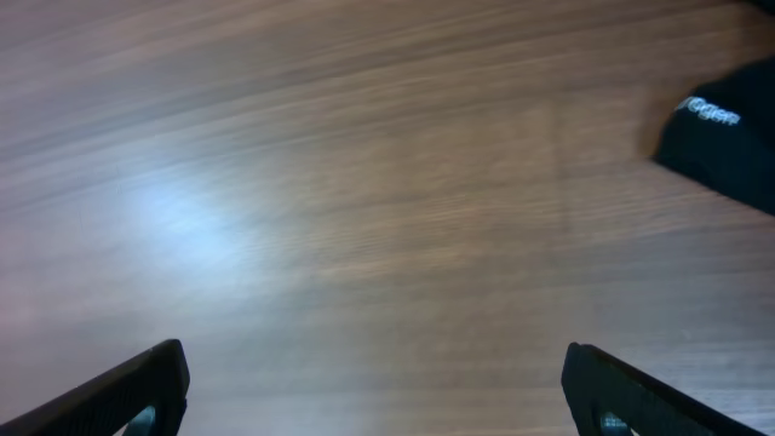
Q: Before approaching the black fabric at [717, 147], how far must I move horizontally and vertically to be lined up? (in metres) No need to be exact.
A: 0.20 right, then 0.01 up
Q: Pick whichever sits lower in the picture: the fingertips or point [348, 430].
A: point [348, 430]
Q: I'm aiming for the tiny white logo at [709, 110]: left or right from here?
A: right
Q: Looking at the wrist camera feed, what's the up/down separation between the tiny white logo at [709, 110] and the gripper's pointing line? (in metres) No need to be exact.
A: 0.03 up
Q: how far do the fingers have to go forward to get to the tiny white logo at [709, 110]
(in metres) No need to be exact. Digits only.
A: 0.17
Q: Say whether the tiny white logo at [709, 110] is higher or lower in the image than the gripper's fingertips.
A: higher
